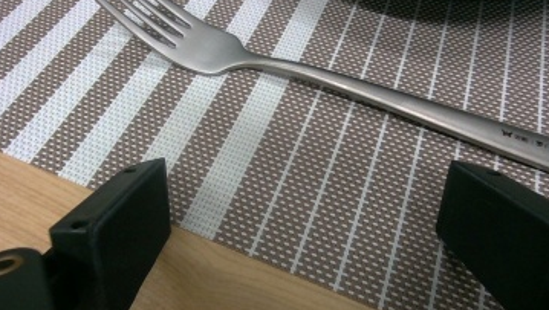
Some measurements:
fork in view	yes
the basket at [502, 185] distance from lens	no basket in this image
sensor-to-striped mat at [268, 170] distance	4.3 in
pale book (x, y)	no pale book visible
